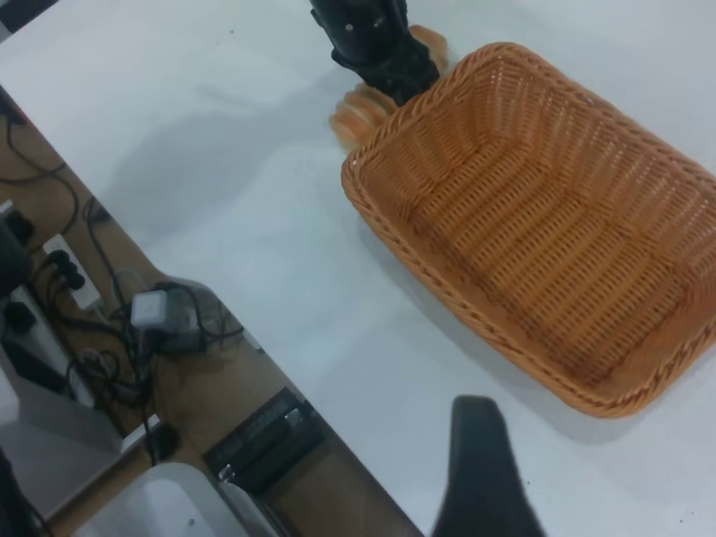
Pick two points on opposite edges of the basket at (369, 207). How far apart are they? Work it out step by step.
Real size ≈ 29.0 cm
Edges: (406, 104), (709, 346)
Apparent size = √((709 − 406)² + (346 − 104)²) = 388 px
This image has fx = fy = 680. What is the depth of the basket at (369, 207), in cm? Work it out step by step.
Distance = focal length × real size / apparent size = 680 × 29.0 / 388 = 50.8 cm
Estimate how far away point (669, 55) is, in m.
0.639
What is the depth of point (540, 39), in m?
0.674
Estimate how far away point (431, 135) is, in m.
0.589
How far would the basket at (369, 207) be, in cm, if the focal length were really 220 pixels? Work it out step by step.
Distance = focal length × real size / apparent size = 220 × 29.0 / 388 = 16.4 cm
